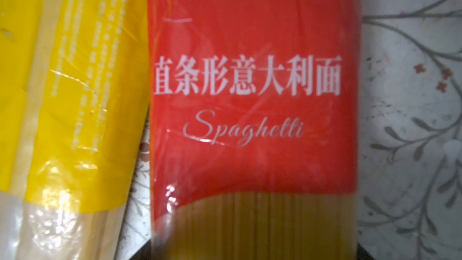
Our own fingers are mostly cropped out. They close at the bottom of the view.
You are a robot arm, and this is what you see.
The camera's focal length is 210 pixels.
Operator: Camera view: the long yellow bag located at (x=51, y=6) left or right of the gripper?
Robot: Left
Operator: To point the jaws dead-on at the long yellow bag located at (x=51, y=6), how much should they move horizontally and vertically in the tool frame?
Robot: Left by 3.2 inches, then up by 3.5 inches
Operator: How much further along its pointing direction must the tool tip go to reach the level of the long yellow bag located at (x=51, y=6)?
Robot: 1.3 inches
